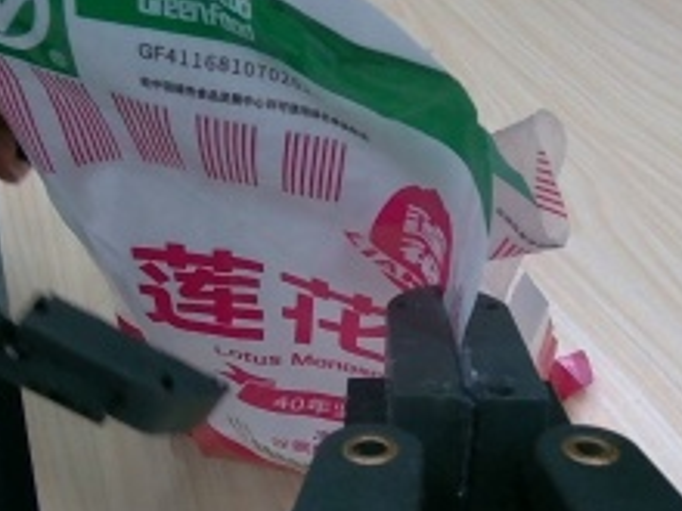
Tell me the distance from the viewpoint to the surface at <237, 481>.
22.8 cm.

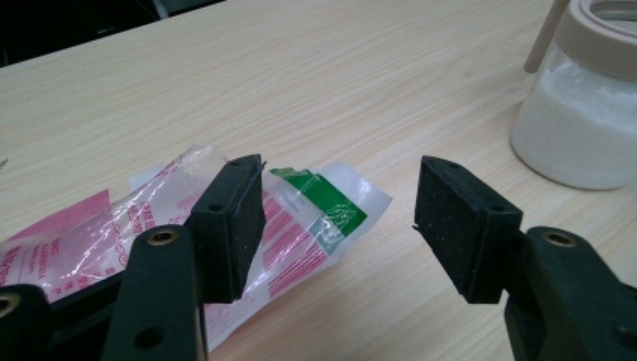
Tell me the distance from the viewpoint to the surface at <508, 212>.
7.3 cm.

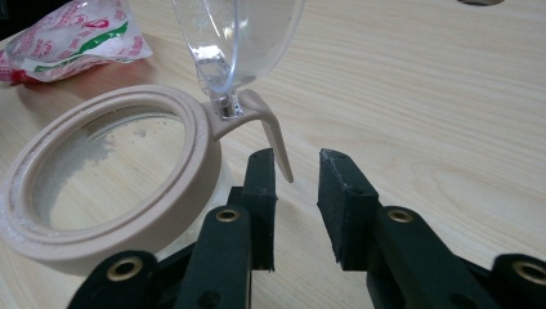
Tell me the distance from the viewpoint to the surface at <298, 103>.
24.1 cm.

